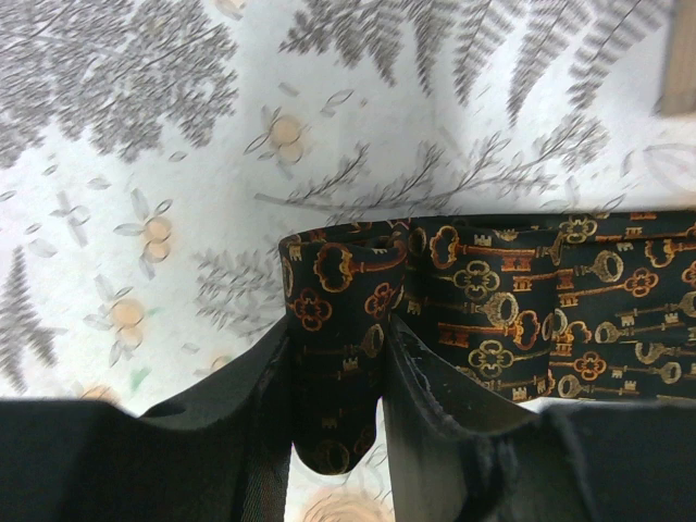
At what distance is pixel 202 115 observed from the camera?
16.8 centimetres

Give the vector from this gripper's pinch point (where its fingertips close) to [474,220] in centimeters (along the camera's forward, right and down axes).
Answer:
(1.6, 4.7, -3.4)

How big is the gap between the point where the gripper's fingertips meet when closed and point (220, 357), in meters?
0.062

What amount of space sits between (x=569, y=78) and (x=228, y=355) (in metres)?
0.158

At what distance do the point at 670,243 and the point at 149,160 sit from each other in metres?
0.185

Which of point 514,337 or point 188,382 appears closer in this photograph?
point 514,337

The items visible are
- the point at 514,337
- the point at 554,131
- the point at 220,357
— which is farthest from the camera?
the point at 220,357

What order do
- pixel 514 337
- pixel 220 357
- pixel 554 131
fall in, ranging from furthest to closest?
pixel 220 357, pixel 554 131, pixel 514 337

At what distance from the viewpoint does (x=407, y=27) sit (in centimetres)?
15.7

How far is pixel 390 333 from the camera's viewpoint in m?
0.123

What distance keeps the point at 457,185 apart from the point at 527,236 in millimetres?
35

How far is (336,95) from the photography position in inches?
6.42

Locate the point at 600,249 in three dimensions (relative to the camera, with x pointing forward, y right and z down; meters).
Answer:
(0.160, 0.086, -0.004)

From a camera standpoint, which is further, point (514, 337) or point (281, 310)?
point (281, 310)

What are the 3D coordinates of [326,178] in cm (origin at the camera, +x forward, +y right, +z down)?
(16.9, -0.8, -2.9)

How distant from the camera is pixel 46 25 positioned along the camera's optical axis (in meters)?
0.165

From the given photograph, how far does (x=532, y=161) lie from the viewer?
0.534ft

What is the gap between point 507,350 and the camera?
14.0 cm

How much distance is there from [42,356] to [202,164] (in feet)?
0.346

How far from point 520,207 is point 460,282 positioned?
46mm

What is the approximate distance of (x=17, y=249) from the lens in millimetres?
182

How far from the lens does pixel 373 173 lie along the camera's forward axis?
6.58 inches

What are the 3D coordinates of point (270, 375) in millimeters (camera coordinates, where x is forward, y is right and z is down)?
(92, -15, 23)

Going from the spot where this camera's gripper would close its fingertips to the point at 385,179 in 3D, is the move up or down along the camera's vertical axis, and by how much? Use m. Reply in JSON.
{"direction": "up", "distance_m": 0.049}

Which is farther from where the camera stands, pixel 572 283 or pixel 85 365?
pixel 85 365

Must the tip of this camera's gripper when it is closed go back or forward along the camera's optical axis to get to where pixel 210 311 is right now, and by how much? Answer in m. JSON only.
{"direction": "forward", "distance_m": 0.032}

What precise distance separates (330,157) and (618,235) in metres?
0.102
